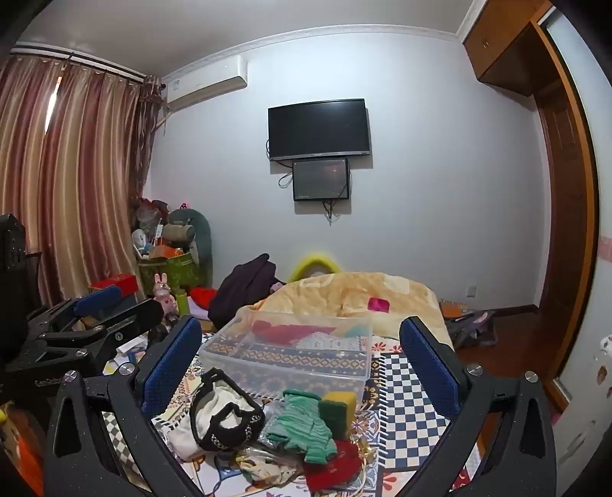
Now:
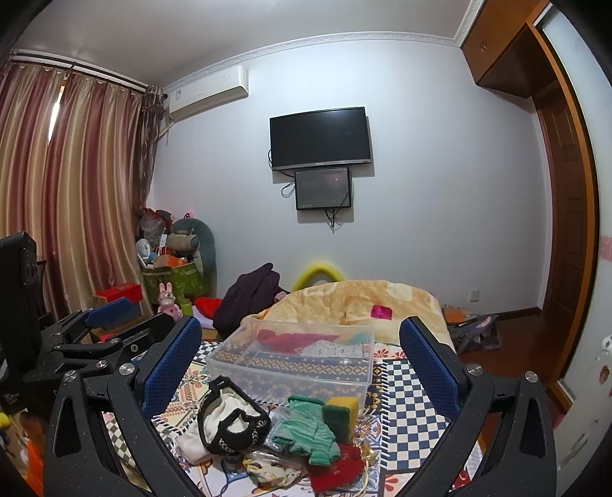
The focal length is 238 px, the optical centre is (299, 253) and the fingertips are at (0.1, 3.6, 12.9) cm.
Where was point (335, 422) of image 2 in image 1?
[332, 418]
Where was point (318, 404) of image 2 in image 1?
[314, 399]
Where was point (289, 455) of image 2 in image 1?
[284, 452]
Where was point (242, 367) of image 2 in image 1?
[236, 359]
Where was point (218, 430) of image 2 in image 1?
[210, 425]
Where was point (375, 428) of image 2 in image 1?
[372, 424]
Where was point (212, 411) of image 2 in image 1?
[204, 405]
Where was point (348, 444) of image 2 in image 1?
[345, 441]
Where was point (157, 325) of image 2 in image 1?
[143, 312]
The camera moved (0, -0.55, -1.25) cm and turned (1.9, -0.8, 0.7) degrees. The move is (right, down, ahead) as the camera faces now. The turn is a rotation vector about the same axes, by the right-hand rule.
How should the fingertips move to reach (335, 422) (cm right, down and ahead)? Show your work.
Same point in image 1: (332, 418)
Lens distortion: too large to triangulate
Depth by eye ~ 22.8 cm
Right of the camera ~ 4.4 cm
Down from the camera ~ 20.2 cm
From the fingertips = (right, down, depth) - fingertips = (4.4, 20.2, 22.8) - (0.1, 3.6, 12.9) = (4.3, 16.6, 9.9) cm
Between the fingers? no
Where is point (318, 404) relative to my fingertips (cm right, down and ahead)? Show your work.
Same point in image 1: (314, 399)
Lens distortion: too large to triangulate
Depth by eye ~ 27.3 cm
Right of the camera ~ 2.5 cm
Down from the camera ~ 20.5 cm
From the fingertips = (right, down, depth) - fingertips = (2.5, 20.5, 27.3) - (0.1, 3.6, 12.9) = (2.4, 16.9, 14.4) cm
Between the fingers? no
